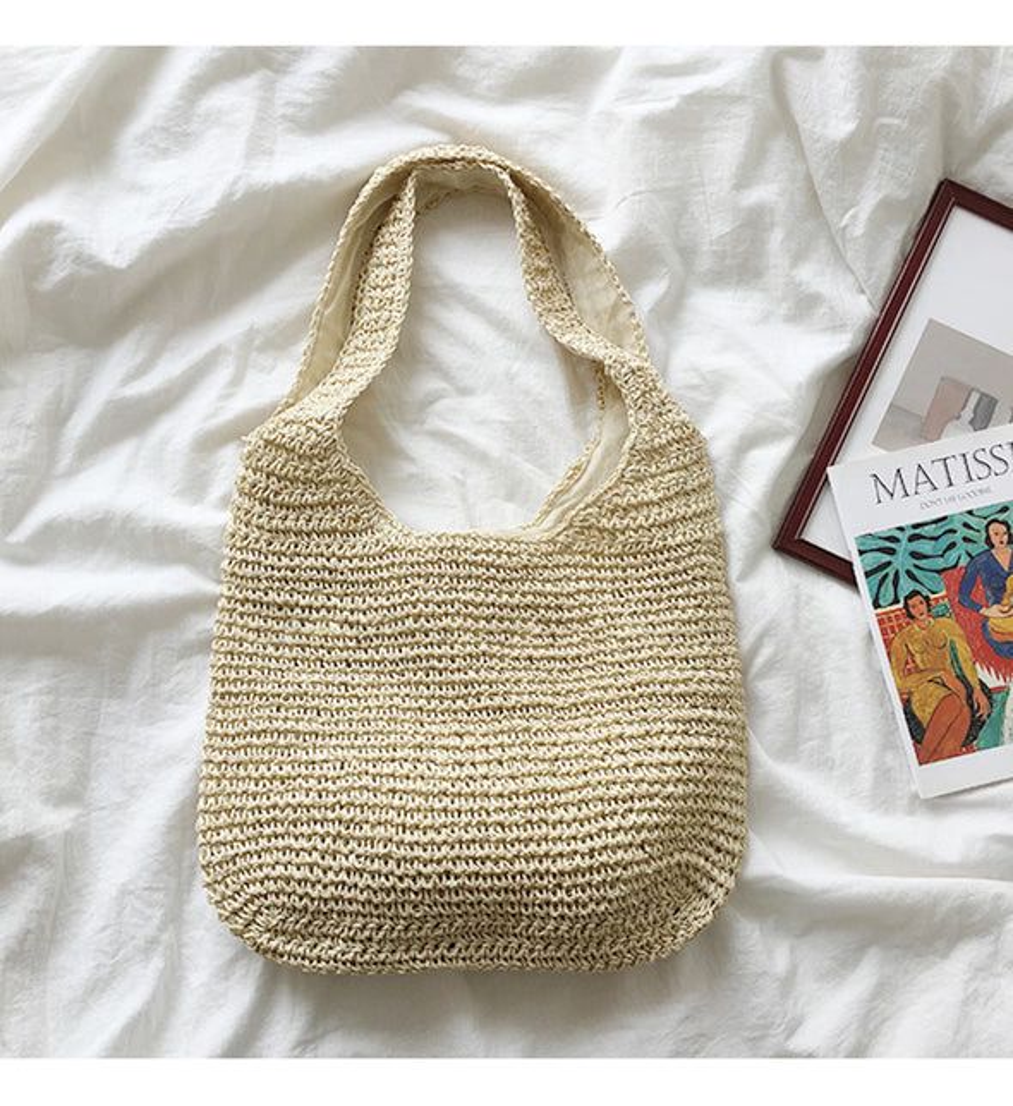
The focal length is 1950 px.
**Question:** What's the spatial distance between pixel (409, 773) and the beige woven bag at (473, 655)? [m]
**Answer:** approximately 0.086 m

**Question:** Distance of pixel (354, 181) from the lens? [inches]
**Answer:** approximately 51.1 in

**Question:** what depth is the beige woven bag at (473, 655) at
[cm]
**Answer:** approximately 124.1 cm

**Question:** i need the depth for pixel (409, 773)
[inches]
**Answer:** approximately 48.0 in

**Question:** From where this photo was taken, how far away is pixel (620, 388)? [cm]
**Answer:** approximately 127.3 cm

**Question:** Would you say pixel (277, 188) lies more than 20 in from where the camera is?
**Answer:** yes

